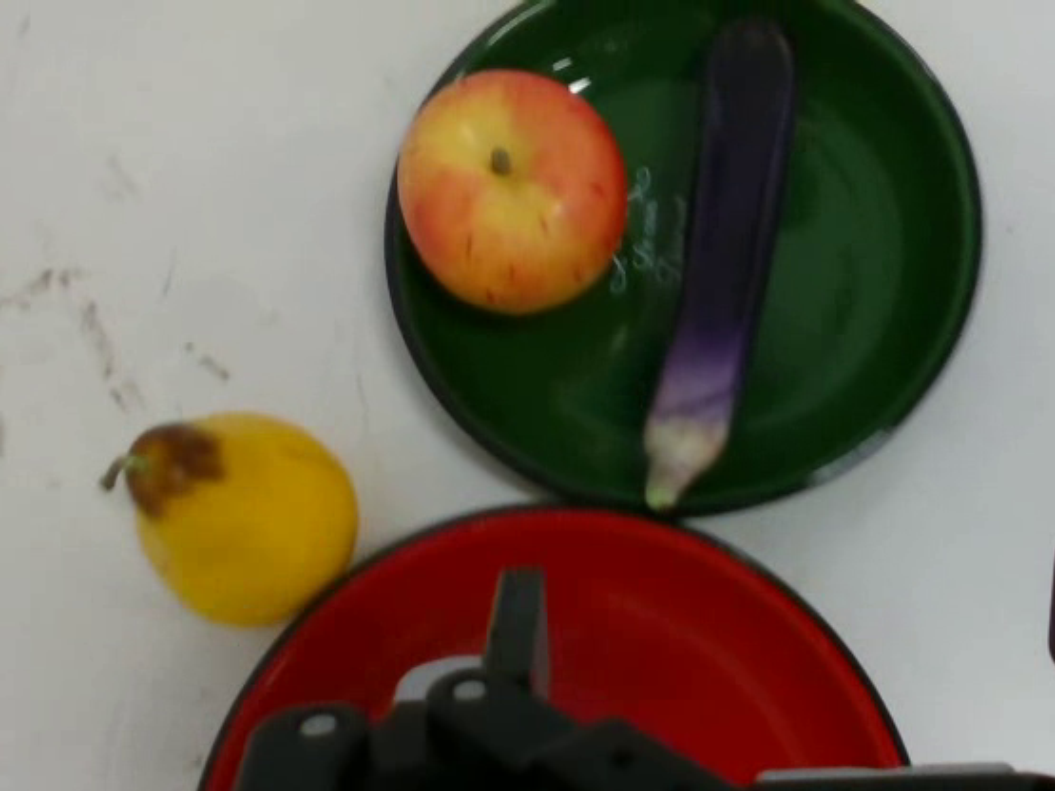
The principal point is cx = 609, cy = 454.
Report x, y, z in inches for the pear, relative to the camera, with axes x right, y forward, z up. (-4.7, 15.0, -0.8)
